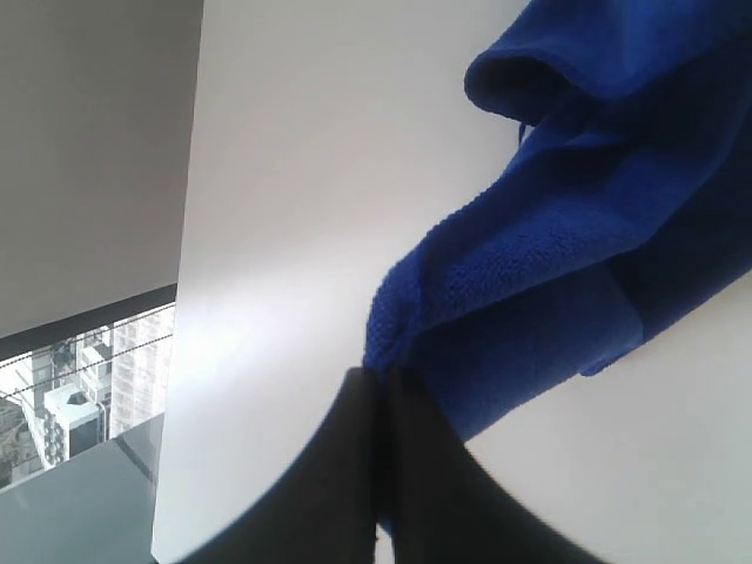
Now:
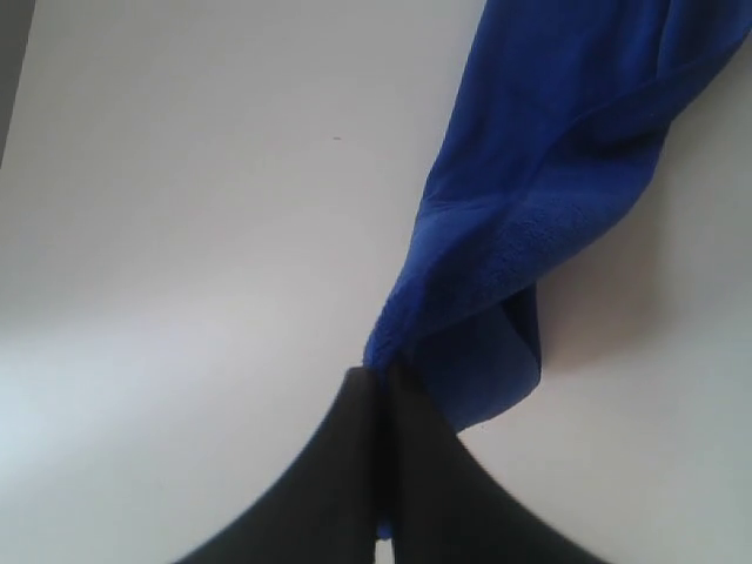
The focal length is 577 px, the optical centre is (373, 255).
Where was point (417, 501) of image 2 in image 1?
on the gripper
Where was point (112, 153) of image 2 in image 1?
[300, 162]
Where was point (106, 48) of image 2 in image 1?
[286, 34]
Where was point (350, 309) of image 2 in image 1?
[624, 394]
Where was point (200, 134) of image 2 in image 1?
[404, 142]
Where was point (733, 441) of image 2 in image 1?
out of view
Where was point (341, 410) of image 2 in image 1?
on the gripper
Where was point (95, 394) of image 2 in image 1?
[298, 422]
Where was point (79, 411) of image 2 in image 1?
[283, 435]
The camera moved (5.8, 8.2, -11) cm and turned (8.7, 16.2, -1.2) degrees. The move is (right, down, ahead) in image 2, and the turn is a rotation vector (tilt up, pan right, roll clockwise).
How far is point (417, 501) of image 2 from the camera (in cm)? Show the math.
Same point in image 1: it moves with the camera, so can't triangulate
Depth ≈ 7.2 cm
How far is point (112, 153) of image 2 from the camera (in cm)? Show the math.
Same point in image 1: (300, 162)
Lens distortion: small
Without the rotation = (300, 162) rotated by (-8.7, -16.2, 1.2) degrees = (126, 244)
Disparity in y = 244 - 153 = 91 px
Pixels from centre = 244 - 255 = -11 px
Depth = (focal length · move down - pixels from centre · move ahead) / disparity = (577 · 8.2 - (-11) · (-11)) / 91 = (4731.4 - 121) / 91 = 4610.4 / 91 = 50.7 cm
